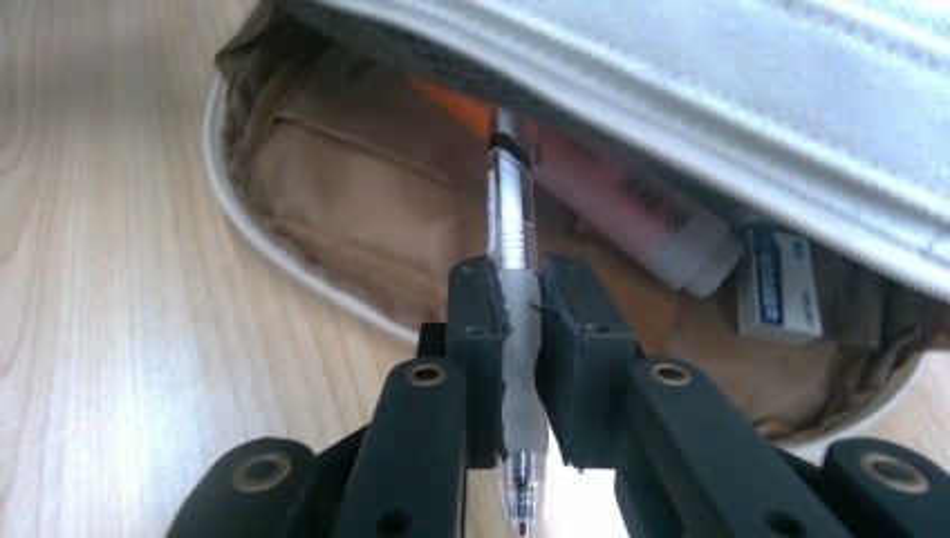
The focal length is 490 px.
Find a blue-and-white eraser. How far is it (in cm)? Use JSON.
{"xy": [780, 319], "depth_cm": 13.1}
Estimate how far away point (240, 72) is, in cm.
15.3
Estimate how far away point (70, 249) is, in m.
0.159
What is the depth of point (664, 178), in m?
0.141
